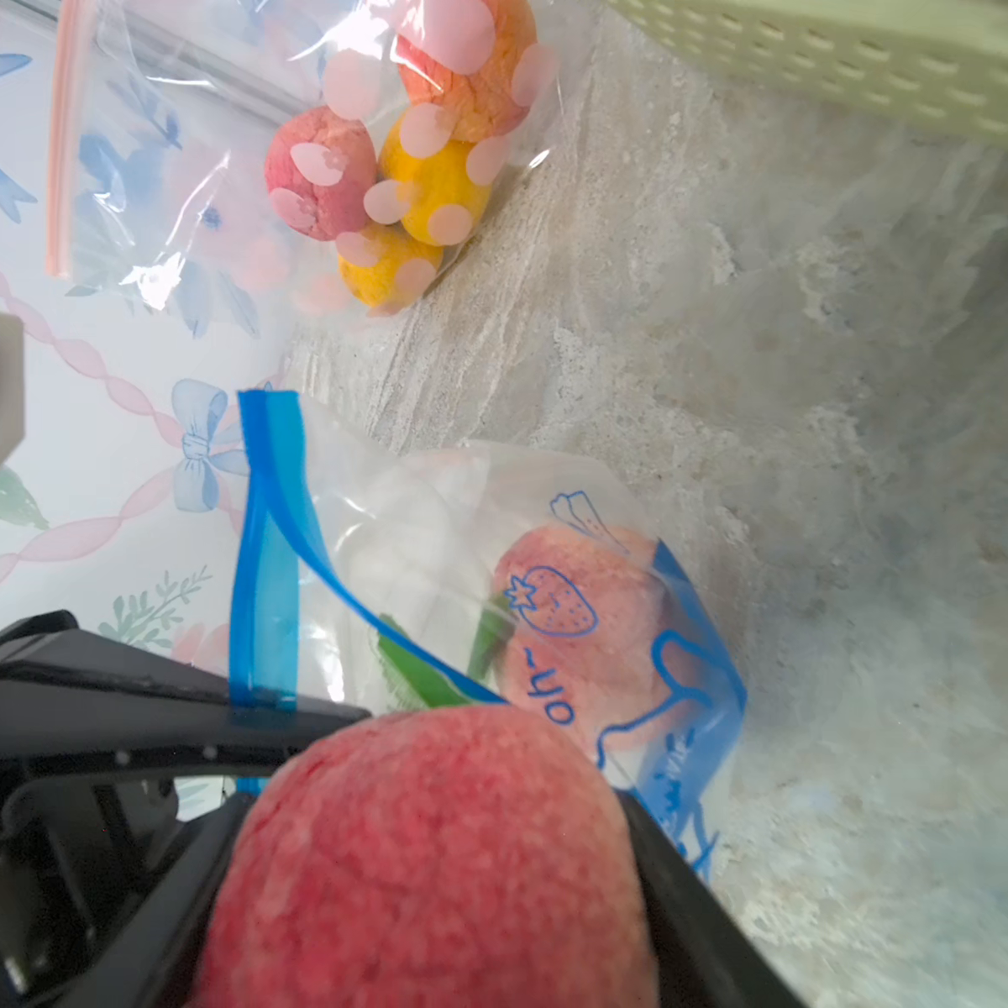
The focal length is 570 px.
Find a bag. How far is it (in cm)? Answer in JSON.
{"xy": [285, 144], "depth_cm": 28.4}
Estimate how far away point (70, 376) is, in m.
0.59
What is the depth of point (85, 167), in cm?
28.3
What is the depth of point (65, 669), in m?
0.12
